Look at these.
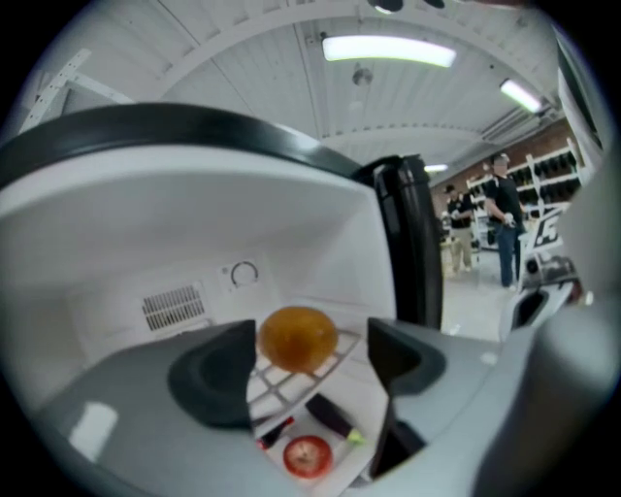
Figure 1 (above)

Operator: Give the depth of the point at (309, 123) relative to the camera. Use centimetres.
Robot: It's about 170.5 centimetres away.
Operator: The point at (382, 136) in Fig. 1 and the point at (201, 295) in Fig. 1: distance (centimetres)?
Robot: Just about 295.9 centimetres.
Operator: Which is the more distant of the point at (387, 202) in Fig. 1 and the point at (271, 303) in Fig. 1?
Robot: Farther: the point at (271, 303) in Fig. 1
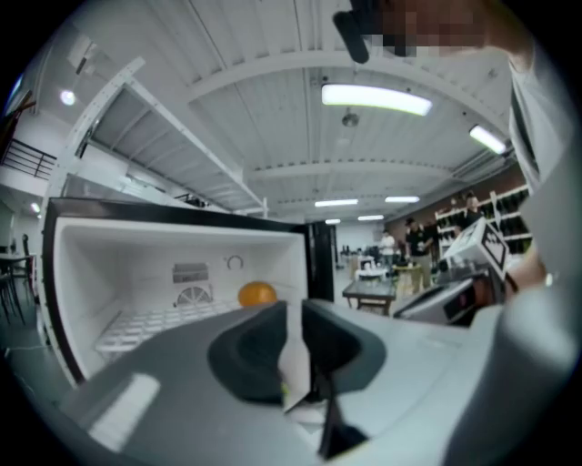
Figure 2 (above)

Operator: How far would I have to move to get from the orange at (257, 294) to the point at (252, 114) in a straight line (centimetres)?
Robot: Best guess: 200.5 centimetres.
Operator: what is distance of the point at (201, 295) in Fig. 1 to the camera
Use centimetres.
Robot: 18.2 centimetres or so.
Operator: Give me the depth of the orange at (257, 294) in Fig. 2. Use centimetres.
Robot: Approximately 24.6 centimetres.
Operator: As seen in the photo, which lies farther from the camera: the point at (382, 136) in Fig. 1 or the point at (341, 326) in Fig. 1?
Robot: The point at (382, 136) in Fig. 1, by depth.
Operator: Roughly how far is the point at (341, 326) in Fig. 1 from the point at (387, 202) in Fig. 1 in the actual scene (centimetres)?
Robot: Approximately 15.3 centimetres.
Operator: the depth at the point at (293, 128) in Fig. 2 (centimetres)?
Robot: It's roughly 166.9 centimetres from the lens.
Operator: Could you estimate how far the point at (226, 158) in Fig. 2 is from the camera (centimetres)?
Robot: About 181.3 centimetres from the camera.
